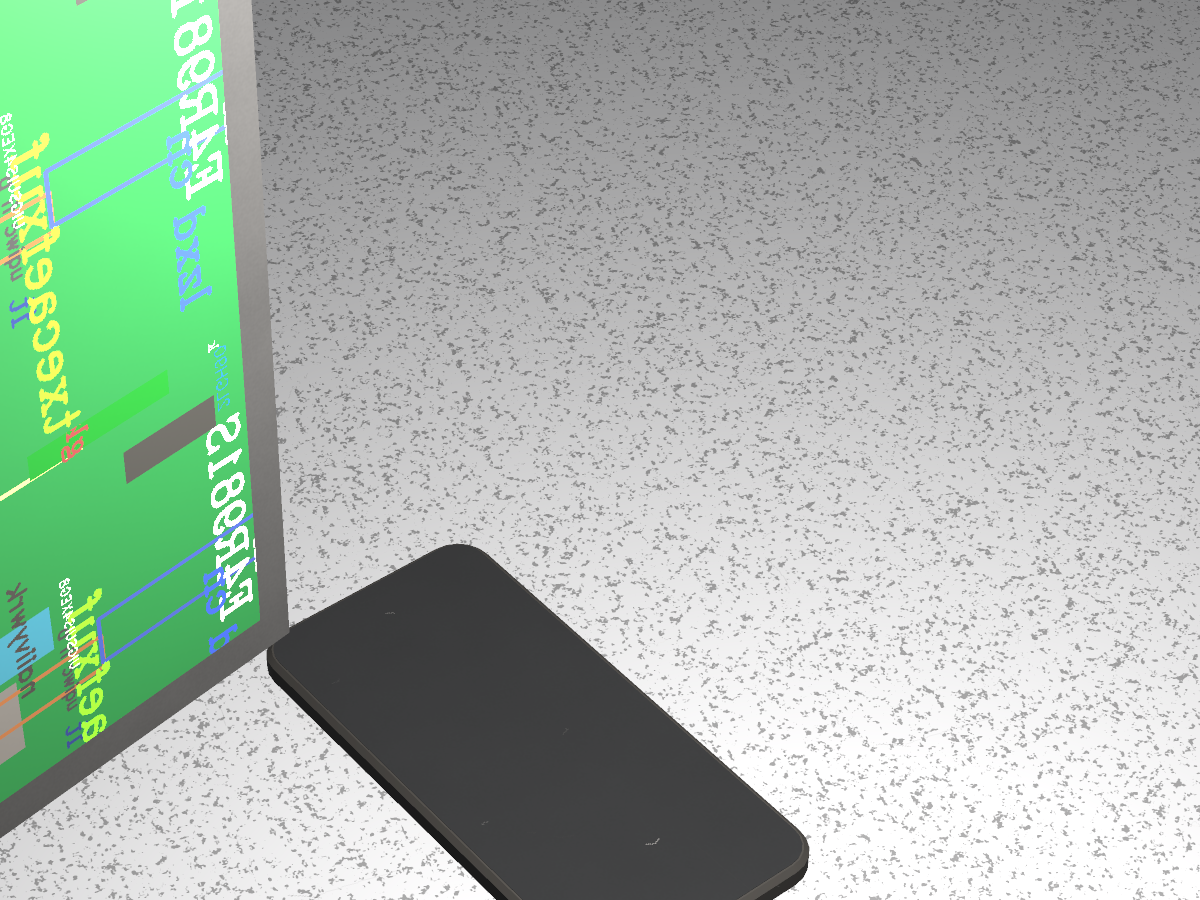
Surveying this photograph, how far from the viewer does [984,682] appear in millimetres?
877

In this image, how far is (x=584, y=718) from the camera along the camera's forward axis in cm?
85.2

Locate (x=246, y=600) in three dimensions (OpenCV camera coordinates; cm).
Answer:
(-7.9, 3.4, 70.2)

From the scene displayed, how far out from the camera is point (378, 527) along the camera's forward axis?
0.919m

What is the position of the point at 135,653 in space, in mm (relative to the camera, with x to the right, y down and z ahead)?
(-101, 44, 679)

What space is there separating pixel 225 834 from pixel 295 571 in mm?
101

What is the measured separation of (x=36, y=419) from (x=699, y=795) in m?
0.274

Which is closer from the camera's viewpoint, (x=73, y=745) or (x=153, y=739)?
(x=73, y=745)

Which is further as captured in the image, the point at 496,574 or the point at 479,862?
the point at 496,574

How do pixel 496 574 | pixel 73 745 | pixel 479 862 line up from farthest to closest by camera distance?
1. pixel 496 574
2. pixel 479 862
3. pixel 73 745

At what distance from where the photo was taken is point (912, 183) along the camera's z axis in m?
1.050

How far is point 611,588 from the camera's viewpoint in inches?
35.51

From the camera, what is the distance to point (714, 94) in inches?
42.74

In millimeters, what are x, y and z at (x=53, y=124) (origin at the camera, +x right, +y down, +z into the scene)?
(-101, -60, 580)

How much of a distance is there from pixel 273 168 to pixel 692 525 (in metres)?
0.219

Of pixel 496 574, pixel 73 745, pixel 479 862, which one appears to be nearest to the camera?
pixel 73 745

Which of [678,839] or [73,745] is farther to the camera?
[678,839]

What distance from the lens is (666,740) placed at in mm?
847

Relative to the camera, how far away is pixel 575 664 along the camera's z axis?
0.867 m

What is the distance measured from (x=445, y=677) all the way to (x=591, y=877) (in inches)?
3.22

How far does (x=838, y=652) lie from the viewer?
88.5cm

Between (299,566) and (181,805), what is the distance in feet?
0.315

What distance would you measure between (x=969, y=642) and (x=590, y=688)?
0.112 m
